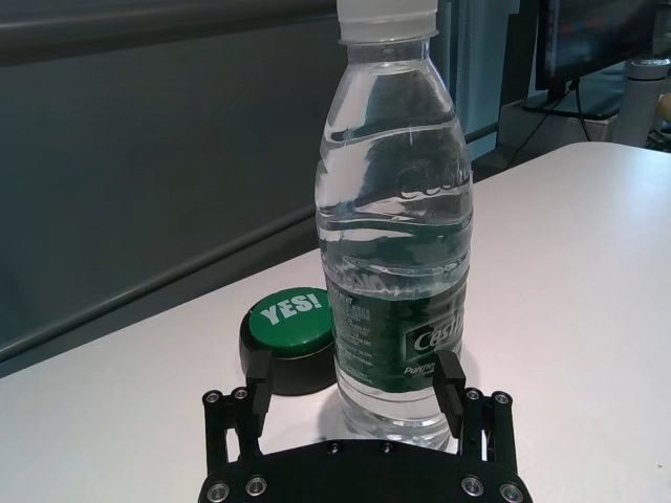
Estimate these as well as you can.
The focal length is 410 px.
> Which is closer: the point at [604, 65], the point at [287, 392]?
the point at [287, 392]
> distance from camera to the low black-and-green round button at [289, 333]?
269 millimeters
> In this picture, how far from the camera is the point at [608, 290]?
328 millimeters
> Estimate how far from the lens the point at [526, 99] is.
1077 millimeters
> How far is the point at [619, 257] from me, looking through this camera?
363 millimeters
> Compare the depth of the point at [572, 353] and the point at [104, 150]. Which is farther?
the point at [104, 150]
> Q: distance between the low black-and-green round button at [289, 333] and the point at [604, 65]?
1073 millimeters
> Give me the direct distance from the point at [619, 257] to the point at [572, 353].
140 millimeters
